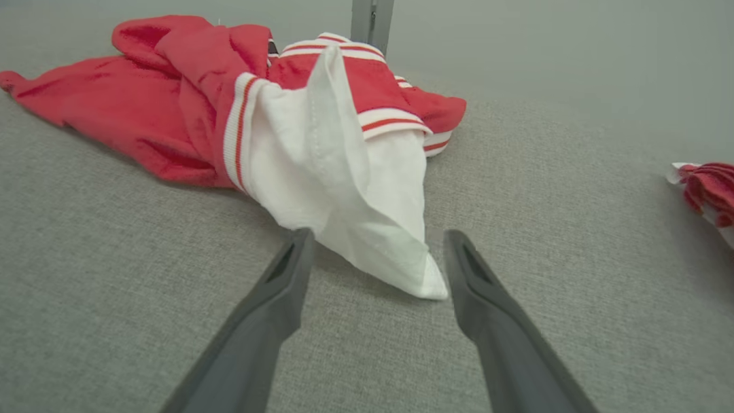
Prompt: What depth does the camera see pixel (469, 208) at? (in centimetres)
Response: About 21.1 centimetres.

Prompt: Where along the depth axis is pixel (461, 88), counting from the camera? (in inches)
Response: About 14.3 inches.

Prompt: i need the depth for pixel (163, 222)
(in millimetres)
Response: About 179 millimetres.

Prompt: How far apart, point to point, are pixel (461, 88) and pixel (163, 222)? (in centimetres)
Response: About 31.2 centimetres.

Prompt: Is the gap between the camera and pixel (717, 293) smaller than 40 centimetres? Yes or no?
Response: Yes.

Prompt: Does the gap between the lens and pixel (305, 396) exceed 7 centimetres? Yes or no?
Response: Yes.

